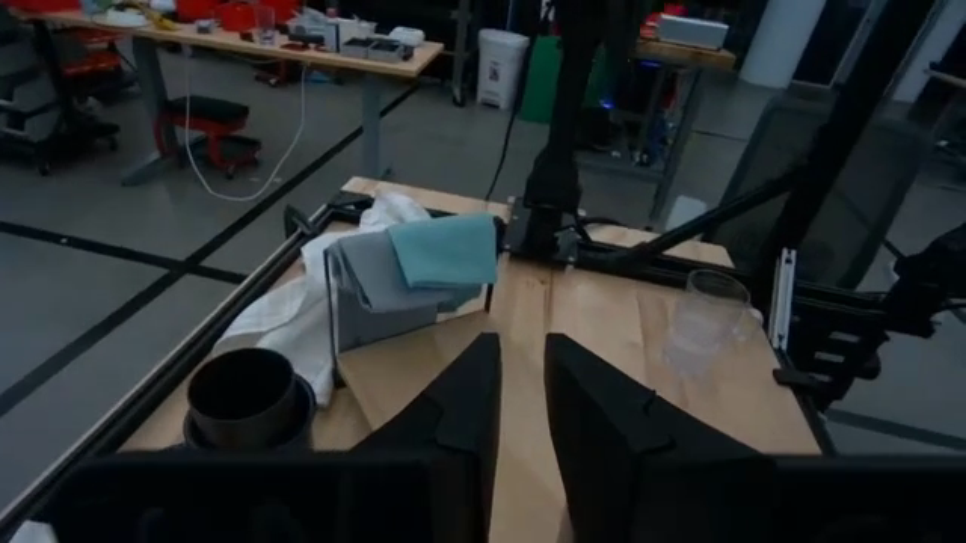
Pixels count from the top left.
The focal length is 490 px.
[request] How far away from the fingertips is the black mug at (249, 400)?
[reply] approx. 39.4 cm
